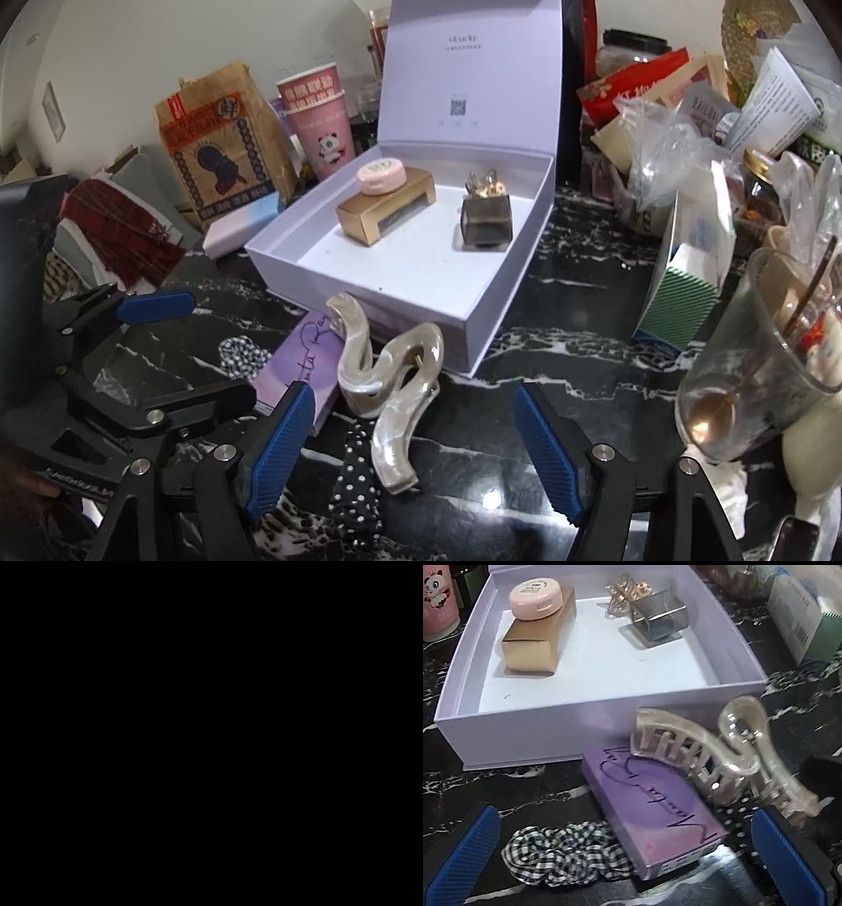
The camera depth at the pink round compact @ x=535, y=603 is 23.7 cm.
From where the picture was taken, the point at x=739, y=806 is about 17.9 cm away.
Measured point to point, the point at x=623, y=873 and the open lilac gift box @ x=728, y=629 are 19.9 cm apart.
From where the picture was taken, the gold box @ x=536, y=639 is about 23.4 cm away.
